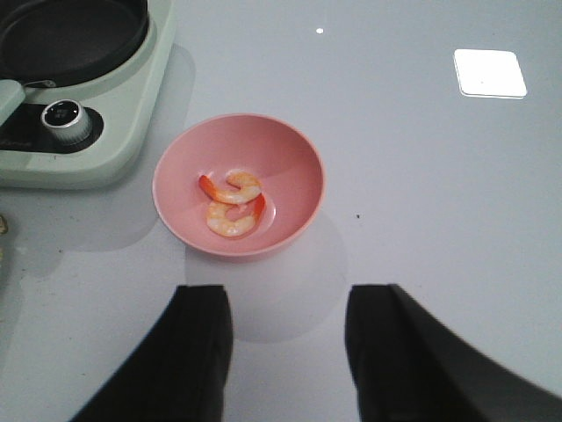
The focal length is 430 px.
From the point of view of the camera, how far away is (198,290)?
4.00 inches

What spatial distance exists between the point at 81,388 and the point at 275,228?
0.185 m

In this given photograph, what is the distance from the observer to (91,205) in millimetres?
394

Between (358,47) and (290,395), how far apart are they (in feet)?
1.269

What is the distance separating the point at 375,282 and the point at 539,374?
0.131 metres

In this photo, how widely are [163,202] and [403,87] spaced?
0.295 metres

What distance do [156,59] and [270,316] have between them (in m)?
0.260

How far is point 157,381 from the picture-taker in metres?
0.075

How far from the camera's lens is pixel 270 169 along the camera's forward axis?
0.389m

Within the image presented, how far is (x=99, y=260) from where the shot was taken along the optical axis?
1.197 feet

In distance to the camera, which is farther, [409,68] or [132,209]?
[409,68]

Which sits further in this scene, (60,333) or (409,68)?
(409,68)

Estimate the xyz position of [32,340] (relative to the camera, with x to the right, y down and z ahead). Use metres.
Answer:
(-0.185, 0.105, 0.329)

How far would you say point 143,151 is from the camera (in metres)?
0.426

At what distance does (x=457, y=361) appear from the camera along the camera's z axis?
0.077 meters

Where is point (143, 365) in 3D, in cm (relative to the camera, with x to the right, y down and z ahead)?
(-2.4, 3.0, 7.9)

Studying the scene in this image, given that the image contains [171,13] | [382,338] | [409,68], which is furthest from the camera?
[409,68]

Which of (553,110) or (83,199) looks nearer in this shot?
(83,199)

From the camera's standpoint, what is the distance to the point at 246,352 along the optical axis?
1.067 ft

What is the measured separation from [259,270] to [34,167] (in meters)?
0.196

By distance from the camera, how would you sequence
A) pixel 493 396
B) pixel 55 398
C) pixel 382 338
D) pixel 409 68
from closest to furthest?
pixel 493 396
pixel 382 338
pixel 55 398
pixel 409 68

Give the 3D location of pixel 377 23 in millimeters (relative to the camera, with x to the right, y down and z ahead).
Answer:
(122, -219, 537)

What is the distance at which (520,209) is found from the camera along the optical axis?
0.393m
